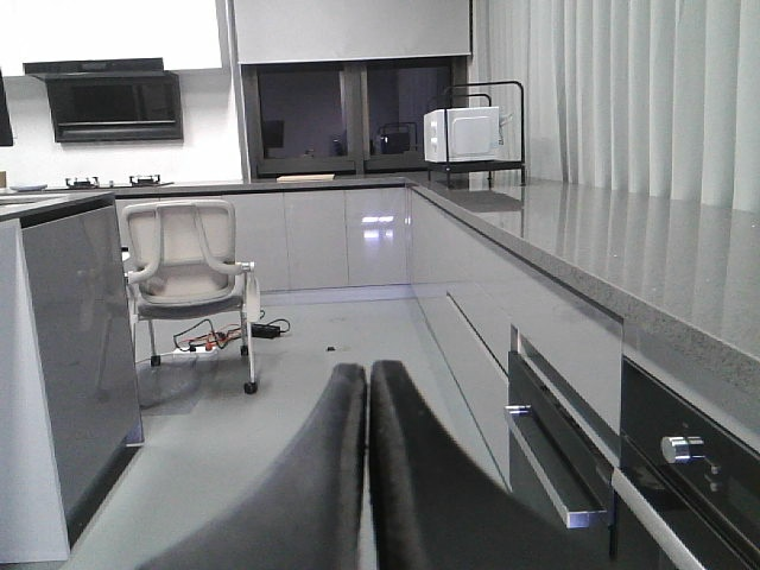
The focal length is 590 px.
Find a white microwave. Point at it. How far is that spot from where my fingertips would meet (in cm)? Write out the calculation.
Where the fingertips would meet: pixel (367, 403), depth ≈ 12.0 cm
White microwave: pixel (460, 135), depth ≈ 265.4 cm
Ahead = object depth - fingertip depth = 265.4 - 12.0 = 253.4 cm
Right of the fingertips ≈ 42.5 cm
Down from the fingertips ≈ -57.8 cm
Straight-line distance = √(ahead² + right² + down²) = √(253.4² + 42.5² + (-57.8)²) = 263.4 cm
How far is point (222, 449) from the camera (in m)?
2.072
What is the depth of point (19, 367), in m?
1.447
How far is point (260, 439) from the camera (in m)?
2.133
